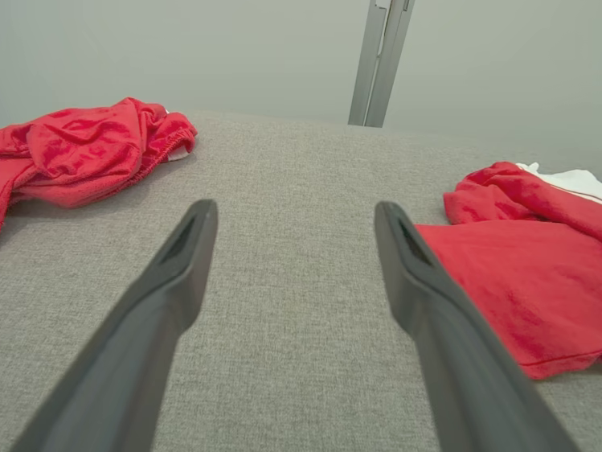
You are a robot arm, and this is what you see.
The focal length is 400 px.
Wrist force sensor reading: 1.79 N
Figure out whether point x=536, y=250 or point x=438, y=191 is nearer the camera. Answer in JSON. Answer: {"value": "point x=536, y=250"}
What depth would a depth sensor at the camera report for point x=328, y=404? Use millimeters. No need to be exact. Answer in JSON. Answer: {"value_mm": 204}
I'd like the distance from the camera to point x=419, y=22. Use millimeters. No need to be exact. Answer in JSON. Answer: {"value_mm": 687}
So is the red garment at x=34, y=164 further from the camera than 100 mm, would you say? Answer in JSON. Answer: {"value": true}
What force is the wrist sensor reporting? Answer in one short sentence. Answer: The wrist sensor is reporting 1.79 N.
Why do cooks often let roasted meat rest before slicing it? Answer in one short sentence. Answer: Resting helps the meat keep more of its juices when it is cut.
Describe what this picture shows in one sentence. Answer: Two dark gripper fingers reach over a grey surface with crumpled red cloth on the left and right, some white material at the far right, and a pale wall behind.
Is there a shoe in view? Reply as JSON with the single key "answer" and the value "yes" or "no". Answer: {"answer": "no"}
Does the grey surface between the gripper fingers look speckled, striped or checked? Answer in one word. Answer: Speckled
